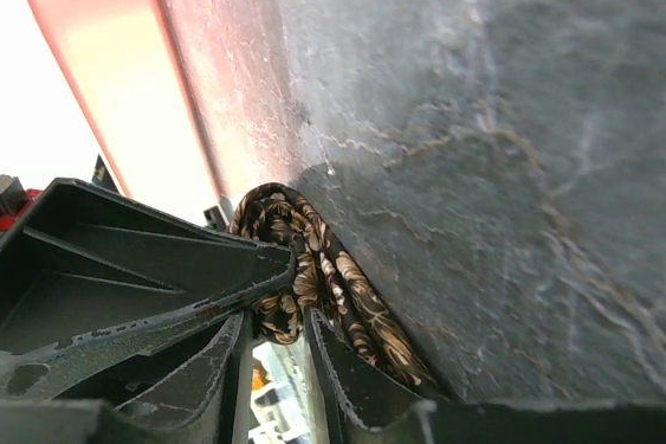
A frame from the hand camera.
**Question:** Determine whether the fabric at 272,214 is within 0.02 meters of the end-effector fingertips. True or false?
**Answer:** False

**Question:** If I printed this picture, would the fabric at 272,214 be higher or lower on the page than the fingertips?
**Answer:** Higher

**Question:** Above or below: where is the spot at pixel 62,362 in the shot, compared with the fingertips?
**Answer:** Below

